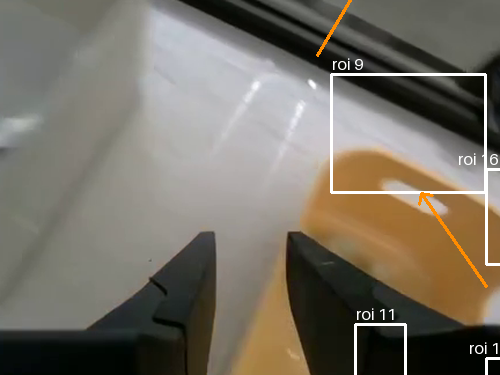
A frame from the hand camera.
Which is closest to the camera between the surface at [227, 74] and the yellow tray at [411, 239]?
yellow tray at [411, 239]

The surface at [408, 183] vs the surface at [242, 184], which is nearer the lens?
surface at [408, 183]

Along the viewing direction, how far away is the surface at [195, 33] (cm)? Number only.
26.0

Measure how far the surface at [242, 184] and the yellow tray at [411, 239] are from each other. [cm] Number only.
9.8

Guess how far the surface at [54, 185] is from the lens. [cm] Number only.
18.3

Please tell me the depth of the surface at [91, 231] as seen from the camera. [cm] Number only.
19.8

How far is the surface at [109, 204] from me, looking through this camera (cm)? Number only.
20.5

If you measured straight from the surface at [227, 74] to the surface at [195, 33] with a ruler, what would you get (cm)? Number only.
3.9

